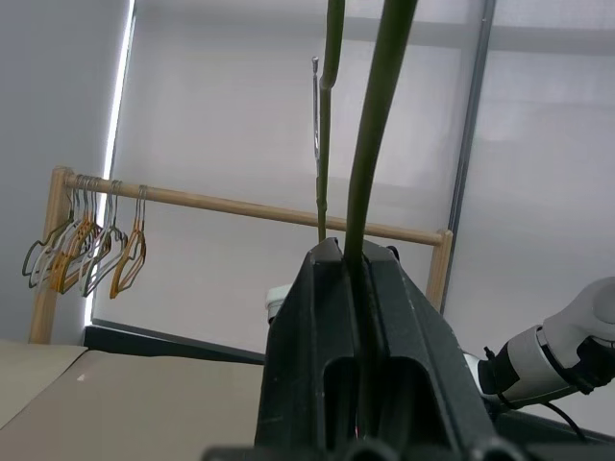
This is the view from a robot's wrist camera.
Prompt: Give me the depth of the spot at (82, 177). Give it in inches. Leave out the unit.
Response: 28.9

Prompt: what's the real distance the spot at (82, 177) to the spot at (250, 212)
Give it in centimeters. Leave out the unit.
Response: 33.3

